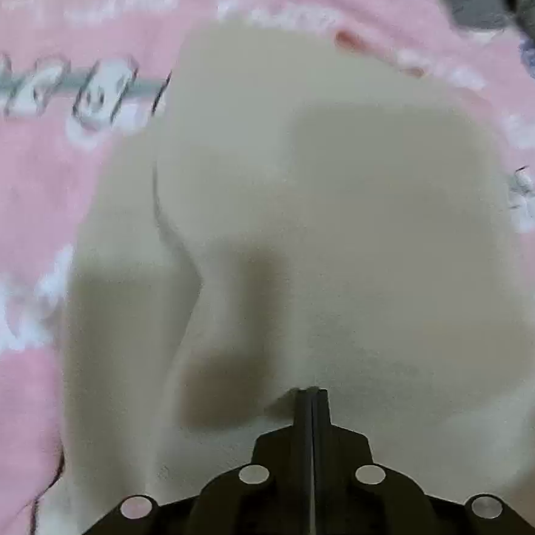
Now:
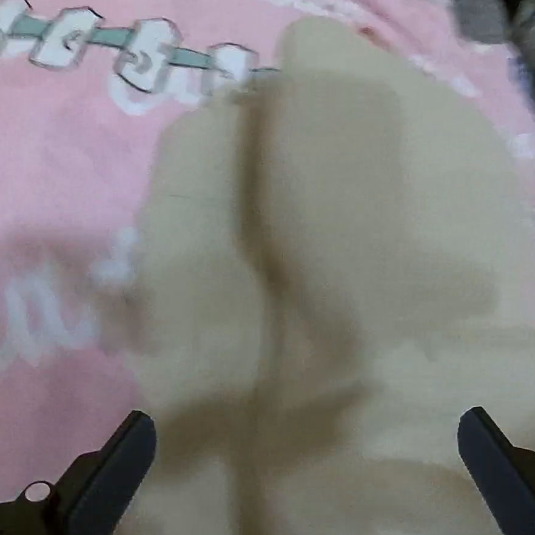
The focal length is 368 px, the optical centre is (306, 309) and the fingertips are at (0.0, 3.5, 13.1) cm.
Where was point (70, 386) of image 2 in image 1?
[13, 379]
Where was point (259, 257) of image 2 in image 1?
[177, 255]
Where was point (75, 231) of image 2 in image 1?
[30, 253]
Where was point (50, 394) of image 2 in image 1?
out of view
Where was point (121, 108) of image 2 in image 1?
[76, 144]
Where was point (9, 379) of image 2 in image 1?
out of view
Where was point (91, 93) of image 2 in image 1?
[52, 133]
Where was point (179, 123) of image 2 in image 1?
[123, 148]
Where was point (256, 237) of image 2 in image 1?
[169, 235]
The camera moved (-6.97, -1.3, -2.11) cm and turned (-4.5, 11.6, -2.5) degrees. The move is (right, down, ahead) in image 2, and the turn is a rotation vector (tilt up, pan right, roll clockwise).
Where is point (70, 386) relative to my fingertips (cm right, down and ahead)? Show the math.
Same point in image 1: (13, 379)
Lens distortion: too large to triangulate
Estimated depth ~ 12.6 cm
Right of the camera ~ -9.7 cm
Down from the camera ~ 3.1 cm
From the fingertips = (right, down, depth) - fingertips = (-9.7, 3.1, 12.6) - (0.0, 3.5, 13.1) = (-9.7, -0.4, -0.5) cm
Would the fingertips close on that exact spot? no
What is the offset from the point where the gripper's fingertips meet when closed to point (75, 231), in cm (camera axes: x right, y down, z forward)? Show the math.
Same point in image 1: (30, 253)
Lens distortion: too large to triangulate
Estimated depth ~ 13.7 cm
Right of the camera ~ -10.2 cm
Down from the camera ~ -3.5 cm
From the fingertips = (right, down, depth) - fingertips = (-10.2, -3.5, 13.7) - (0.0, 3.5, 13.1) = (-10.2, -7.0, 0.6) cm
Would the fingertips close on that exact spot? no
